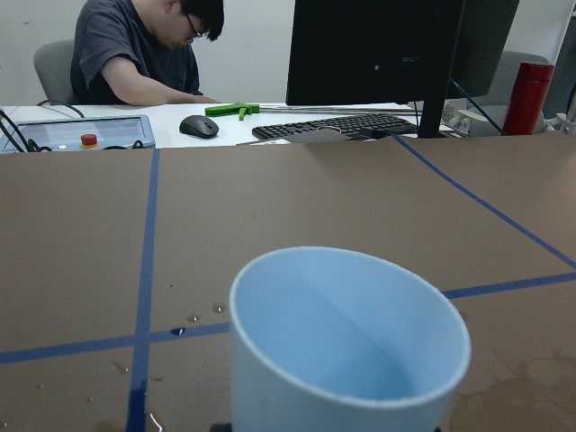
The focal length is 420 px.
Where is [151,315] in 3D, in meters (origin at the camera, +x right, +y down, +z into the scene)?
(-0.103, 0.077, 0.315)

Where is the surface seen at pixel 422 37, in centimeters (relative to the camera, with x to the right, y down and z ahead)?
(25.6, -33.8, 79.1)

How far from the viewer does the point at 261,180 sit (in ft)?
1.787

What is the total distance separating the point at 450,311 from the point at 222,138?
0.892m

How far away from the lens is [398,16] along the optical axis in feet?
2.471

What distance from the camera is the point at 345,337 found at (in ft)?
0.563

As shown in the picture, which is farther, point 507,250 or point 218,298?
point 507,250

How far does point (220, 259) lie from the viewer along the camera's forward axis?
0.383 metres

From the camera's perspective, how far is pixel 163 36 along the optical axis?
126.3 centimetres

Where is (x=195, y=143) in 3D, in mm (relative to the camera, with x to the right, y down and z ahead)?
(-211, -162, 947)

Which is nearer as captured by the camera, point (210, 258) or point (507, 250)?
point (210, 258)

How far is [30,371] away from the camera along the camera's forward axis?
0.265 m

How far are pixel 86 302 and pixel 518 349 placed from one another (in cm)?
32.7

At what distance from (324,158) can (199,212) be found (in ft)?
0.781

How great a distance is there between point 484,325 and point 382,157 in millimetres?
364

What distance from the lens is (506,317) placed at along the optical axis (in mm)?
332

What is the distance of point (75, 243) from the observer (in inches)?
15.50

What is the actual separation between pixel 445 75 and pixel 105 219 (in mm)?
636

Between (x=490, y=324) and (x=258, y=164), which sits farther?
(x=258, y=164)

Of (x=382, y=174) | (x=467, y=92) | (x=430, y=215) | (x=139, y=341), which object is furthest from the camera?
(x=467, y=92)

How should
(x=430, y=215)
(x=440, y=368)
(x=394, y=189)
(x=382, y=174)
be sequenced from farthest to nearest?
(x=382, y=174), (x=394, y=189), (x=430, y=215), (x=440, y=368)

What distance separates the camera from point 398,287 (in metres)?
0.164

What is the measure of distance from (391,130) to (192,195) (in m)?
0.699
